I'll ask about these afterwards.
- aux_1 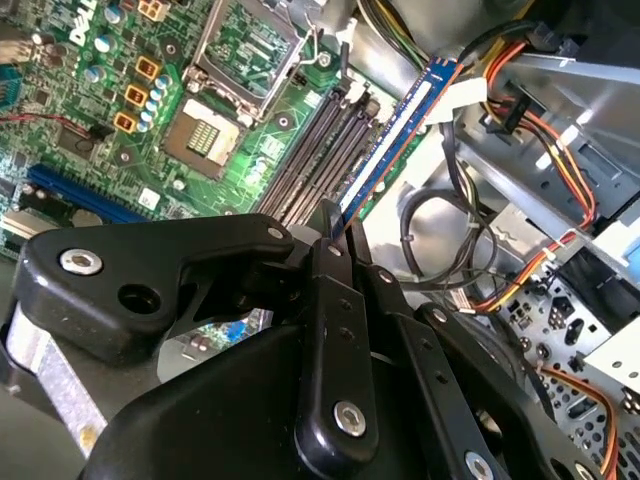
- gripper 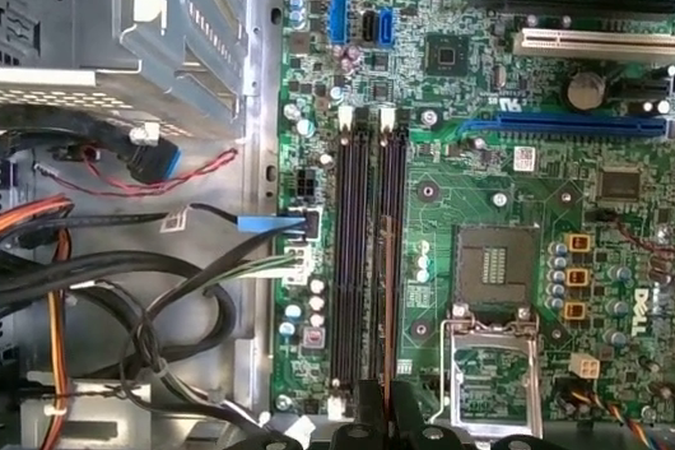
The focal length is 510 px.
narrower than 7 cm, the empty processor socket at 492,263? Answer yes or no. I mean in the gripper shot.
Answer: yes
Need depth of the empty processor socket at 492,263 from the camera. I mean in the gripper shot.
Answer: 27.3 cm
